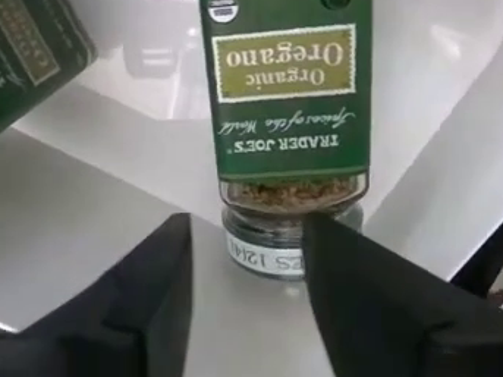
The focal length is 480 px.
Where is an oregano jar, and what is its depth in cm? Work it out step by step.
Position in the image: (283, 46)
Endpoints: (207, 81), (371, 81)
Apparent size = 371 - 207 = 164 px
Actual size ≈ 4.1 cm
Distance = focal length × actual size / apparent size = 480 × 4.1 / 164 = 12.0 cm
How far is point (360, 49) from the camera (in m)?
0.11
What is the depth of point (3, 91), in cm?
11.8
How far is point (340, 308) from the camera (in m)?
0.08
